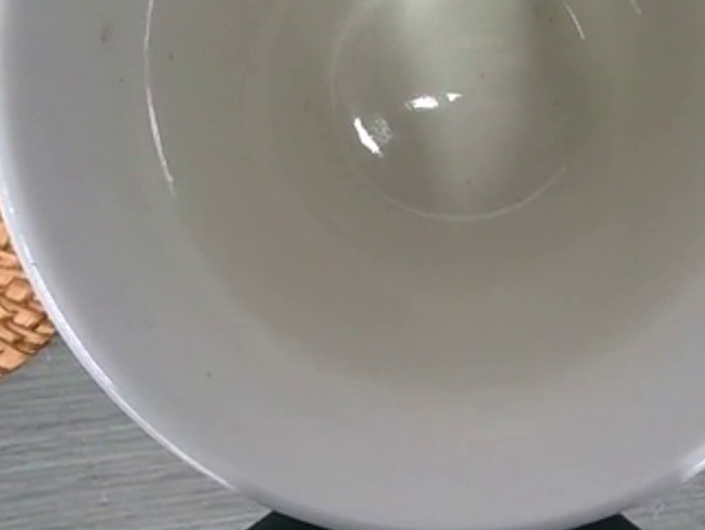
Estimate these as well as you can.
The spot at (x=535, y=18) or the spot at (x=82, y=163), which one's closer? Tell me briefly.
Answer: The spot at (x=82, y=163) is closer.
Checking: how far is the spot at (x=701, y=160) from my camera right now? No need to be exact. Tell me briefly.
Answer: Around 10cm.
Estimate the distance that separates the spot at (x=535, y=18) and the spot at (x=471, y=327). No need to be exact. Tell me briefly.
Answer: Straight line: 7cm.
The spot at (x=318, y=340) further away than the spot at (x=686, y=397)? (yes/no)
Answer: Yes.
